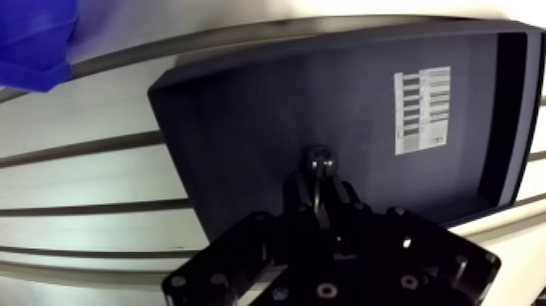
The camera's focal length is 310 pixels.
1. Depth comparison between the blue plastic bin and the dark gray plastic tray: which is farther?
The dark gray plastic tray
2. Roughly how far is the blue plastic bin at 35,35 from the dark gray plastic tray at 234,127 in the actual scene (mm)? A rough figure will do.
About 111mm
